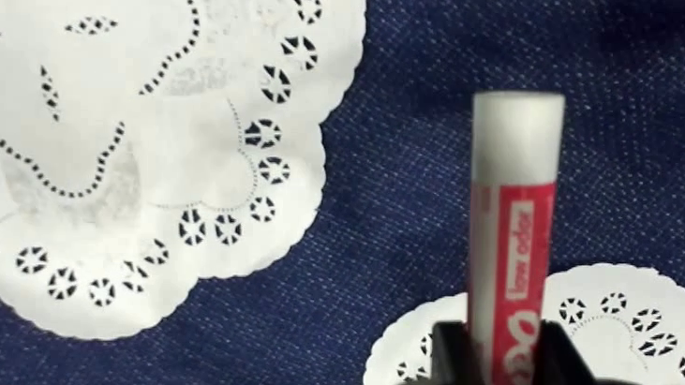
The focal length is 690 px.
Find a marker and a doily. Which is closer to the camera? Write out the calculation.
Marker: pixel (517, 115), depth ~ 13.5 cm
Doily: pixel (47, 111), depth ~ 26.4 cm
Depths: 13.5 < 26.4
Closer: marker
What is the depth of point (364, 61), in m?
0.259
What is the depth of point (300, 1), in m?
0.248
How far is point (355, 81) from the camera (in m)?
0.262
